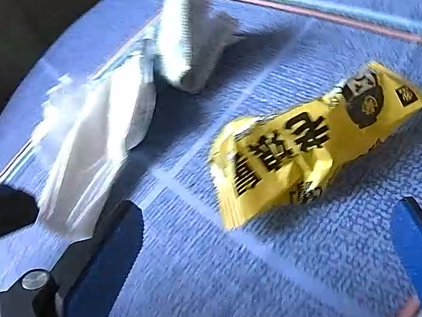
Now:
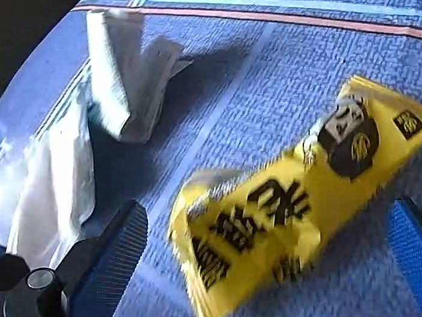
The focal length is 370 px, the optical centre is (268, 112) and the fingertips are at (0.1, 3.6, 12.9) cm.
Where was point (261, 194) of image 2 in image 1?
[295, 123]
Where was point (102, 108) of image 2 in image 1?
[164, 60]
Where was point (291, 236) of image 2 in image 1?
[310, 162]
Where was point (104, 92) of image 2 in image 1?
[170, 47]
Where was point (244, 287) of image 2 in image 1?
[265, 200]
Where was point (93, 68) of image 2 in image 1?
[163, 26]
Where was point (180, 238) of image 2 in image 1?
[222, 158]
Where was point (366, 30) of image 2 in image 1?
[387, 34]
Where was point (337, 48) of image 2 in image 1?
[363, 44]
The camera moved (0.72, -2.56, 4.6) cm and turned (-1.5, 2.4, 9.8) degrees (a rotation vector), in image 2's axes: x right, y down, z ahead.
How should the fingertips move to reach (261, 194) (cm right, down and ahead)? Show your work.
In image 1: (295, 123)
Lens distortion: small
With the camera's turn undone = (295, 123) rotated by (1.5, -2.4, -9.8) degrees = (280, 110)
Parallax in y = 110 - 194 = -84 px
Pixels from centre = 110 - 112 = -2 px
Depth = (focal length · move down - pixels from centre · move ahead) / parallax = (370 · (-2.56) - (-2) · 4.6) / (-84) = (-947.2 - (-9.2)) / (-84) = -938 / (-84) = 11.2 cm
Right of the camera = (x - centre x) · depth / focal length = (261 - 268) · 11.2 / 370 = -0.2 cm
Down from the camera = (y - centre y) · depth / focal length = (194 - 112) · 11.2 / 370 = 2.5 cm
From the fingertips = (right, down, depth) - fingertips = (-0.2, 2.5, 11.2) - (0.1, 3.6, 12.9) = (-0.3, -1.1, -1.7) cm
Between the fingers? maybe
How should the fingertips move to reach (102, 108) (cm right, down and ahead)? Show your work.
In image 1: (164, 60)
Lens distortion: large, but it has little effect on this depth
With the camera's turn undone = (164, 60) rotated by (1.5, -2.4, -9.8) degrees = (138, 70)
Parallax in y = 70 - 108 = -38 px
Pixels from centre = 70 - 112 = -42 px
Depth = (focal length · move down - pixels from centre · move ahead) / parallax = (370 · (-2.56) - (-42) · 4.6) / (-38) = (-947.2 - (-193.2)) / (-38) = -754 / (-38) = 19.8 cm
Right of the camera ≈ -9.6 cm
Down from the camera ≈ -0.2 cm
From the fingertips = (right, down, depth) - fingertips = (-9.6, -0.2, 19.8) - (0.1, 3.6, 12.9) = (-9.7, -3.8, 6.9) cm
Between the fingers? no
